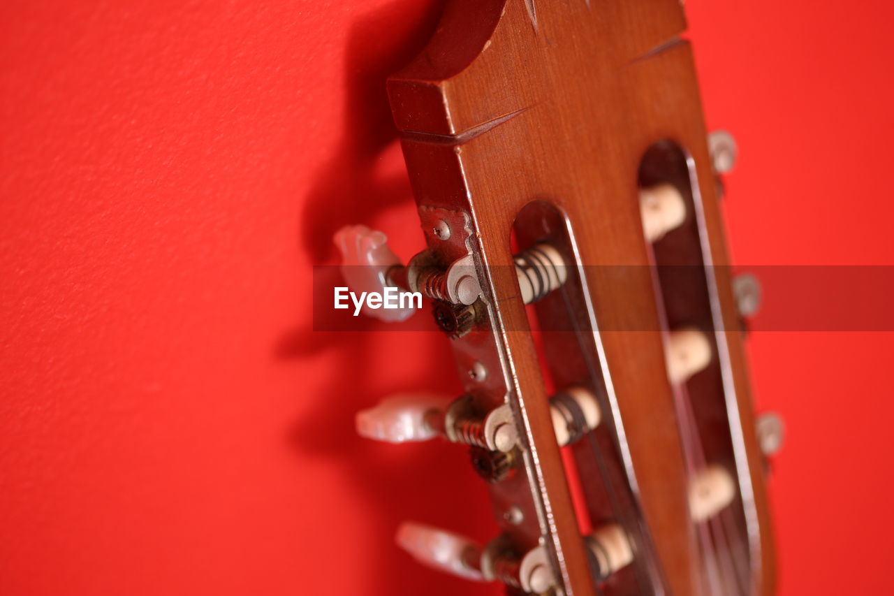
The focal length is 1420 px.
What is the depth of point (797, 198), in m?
0.375
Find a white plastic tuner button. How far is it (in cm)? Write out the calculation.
Location: (401, 419)
Opposite edges: (357, 427), (446, 406)
Size in the image = √((446 − 357)² + (427 − 406)²) = 91 px
Real size ≈ 1.8 cm
Depth = focal length × real size ÷ size in the image = 1420 × 1.8 ÷ 91 = 28.1 cm
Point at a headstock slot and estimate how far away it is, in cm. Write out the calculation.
Location: (705, 384)
Opposite edges: (666, 140), (734, 592)
Size in the image = √((734 − 666)² + (592 − 140)²) = 457 px
Real size ≈ 10.2 cm
Depth = focal length × real size ÷ size in the image = 1420 × 10.2 ÷ 457 = 31.7 cm
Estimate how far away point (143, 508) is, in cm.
28.0
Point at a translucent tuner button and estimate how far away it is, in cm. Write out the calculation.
Location: (369, 267)
Opposite edges: (350, 226), (394, 321)
Size in the image = √((394 − 350)² + (321 − 226)²) = 105 px
Real size ≈ 2.0 cm
Depth = focal length × real size ÷ size in the image = 1420 × 2.0 ÷ 105 = 27.0 cm
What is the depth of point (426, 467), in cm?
32.2
